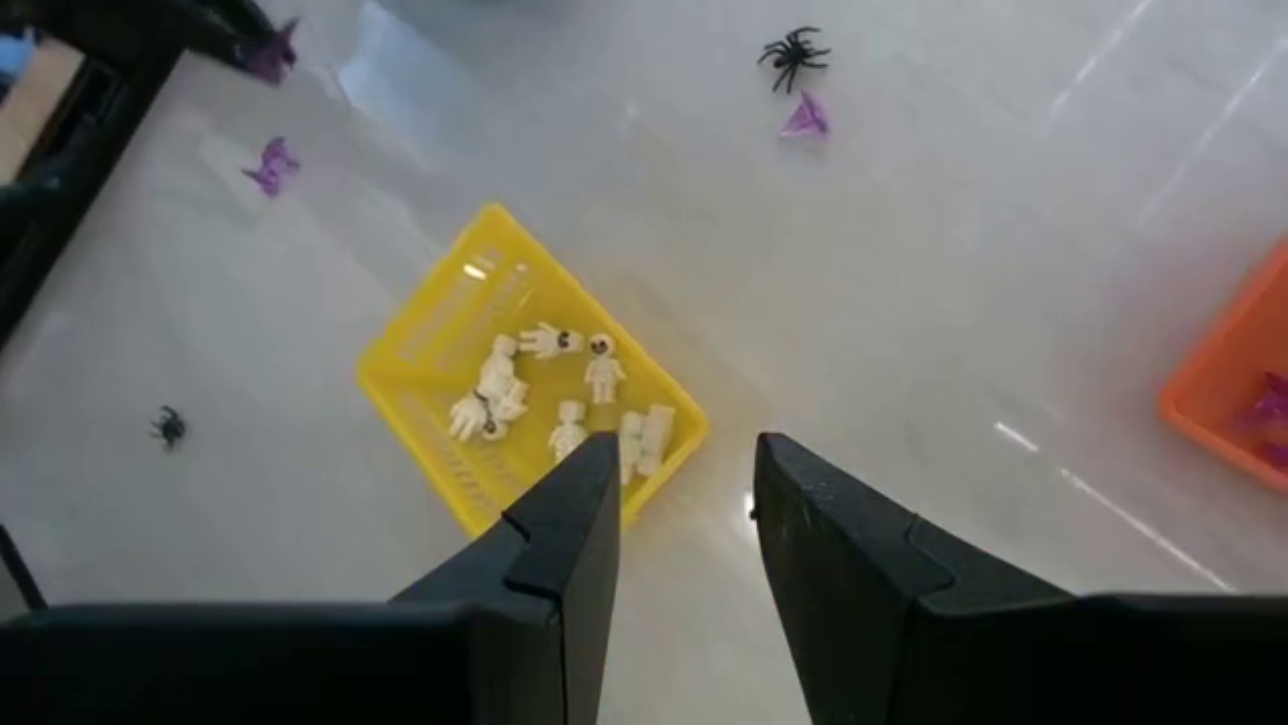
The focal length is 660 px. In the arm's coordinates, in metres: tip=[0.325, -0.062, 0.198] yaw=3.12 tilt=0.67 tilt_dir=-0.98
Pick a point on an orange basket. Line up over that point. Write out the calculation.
Orange basket: at (1222, 395)
Going straight down, the gripper lands at: (851, 473)
Gap right in the picture ≈ 0.132 m
Gap up in the picture ≈ 0.029 m
Picture right, in the arm's axes = (cos(yaw), sin(yaw)) = (cos(3.12), sin(3.12)) = (-1.000, 0.022)
Picture up, in the arm's axes = (-sin(yaw), cos(yaw)) = (-0.022, -1.000)
Move = gap right × picture right + gap up × picture up = 0.132 × (-1.000, 0.022) + 0.029 × (-0.022, -1.000) = (-0.133, -0.026) m
Goal = tip + move = (0.325, -0.062) + (-0.133, -0.026) = (0.192, -0.088) m
Distance to move = √((-0.133)² + (-0.026)²) = 0.136 m
Already lined up (within 0.02 m)? 0.136 ≥ 0.02, so no
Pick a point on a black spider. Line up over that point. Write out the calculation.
Black spider: at (793, 51)
Going straight down, the gripper lands at: (851, 473)
Gap right in the picture ≈ -0.016 m
Gap up in the picture ≈ 0.205 m
Picture right, in the arm's axes = (cos(yaw), sin(yaw)) = (cos(3.12), sin(3.12)) = (-1.000, 0.022)
Picture up, in the arm's axes = (-sin(yaw), cos(yaw)) = (-0.022, -1.000)
Move = gap right × picture right + gap up × picture up = -0.016 × (-1.000, 0.022) + 0.205 × (-0.022, -1.000) = (0.011, -0.205) m
Goal = tip + move = (0.325, -0.062) + (0.011, -0.205) = (0.336, -0.267) m
Distance to move = √(0.011² + (-0.205)²) = 0.205 m
Already lined up (within 0.02 m)? 0.205 ≥ 0.02, so no
